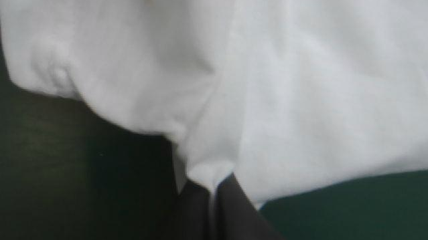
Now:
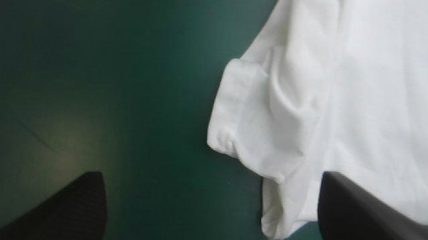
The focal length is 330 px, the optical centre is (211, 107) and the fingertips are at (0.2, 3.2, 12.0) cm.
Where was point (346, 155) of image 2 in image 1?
[324, 57]
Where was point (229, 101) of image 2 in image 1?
out of view
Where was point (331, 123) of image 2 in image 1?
out of view
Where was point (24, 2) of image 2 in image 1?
out of view
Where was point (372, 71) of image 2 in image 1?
out of view
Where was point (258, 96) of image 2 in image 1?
out of view
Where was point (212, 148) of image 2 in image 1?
[25, 88]
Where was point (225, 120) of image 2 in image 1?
[40, 20]
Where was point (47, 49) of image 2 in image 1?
out of view
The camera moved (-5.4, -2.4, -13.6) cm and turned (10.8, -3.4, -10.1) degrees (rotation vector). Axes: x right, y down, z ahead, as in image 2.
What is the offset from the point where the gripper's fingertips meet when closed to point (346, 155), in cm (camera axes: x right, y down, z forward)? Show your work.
Match in image 1: (324, 57)
Lens distortion: small
Without the rotation = (324, 57) rotated by (-10.8, 3.4, 10.1) degrees = (347, 142)
Shift in y = 142 − 155 = -13 px
Pixels from centre = 142 − 107 = 35 px
Depth = (focal length × move down − pixels from centre × move ahead) ÷ shift = (330 × (-2.4) − 35 × (-13.6)) ÷ (-13) = (-792 − (-476)) ÷ (-13) = -316 ÷ (-13) = 24.3 cm
Right of the camera = (x − centre x) × depth ÷ focal length = (346 − 211) × 24.3 ÷ 330 = 9.9 cm
Down from the camera = (y − centre y) × depth ÷ focal length = (155 − 107) × 24.3 ÷ 330 = 3.5 cm
Offset = (right, down, depth) − fingertips = (9.9, 3.5, 24.3) − (0.2, 3.2, 12.0) = (9.7, 0.3, 12.3) cm
Would the fingertips close on that exact spot? no
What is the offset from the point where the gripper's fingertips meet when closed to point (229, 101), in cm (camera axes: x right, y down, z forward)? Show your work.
Match in image 1: out of view, so can't triangulate
Depth by eye ≈ 24.0 cm
Right of the camera = (x − centre x) × depth ÷ focal length = (229 − 211) × 24.0 ÷ 330 = 1.3 cm
Down from the camera = (y − centre y) × depth ÷ focal length = (101 − 107) × 24.0 ÷ 330 = -0.4 cm
Offset = (right, down, depth) − fingertips = (1.3, -0.4, 24.0) − (0.2, 3.2, 12.0) = (1.1, -3.6, 12.0) cm
Would the fingertips close on that exact spot? no
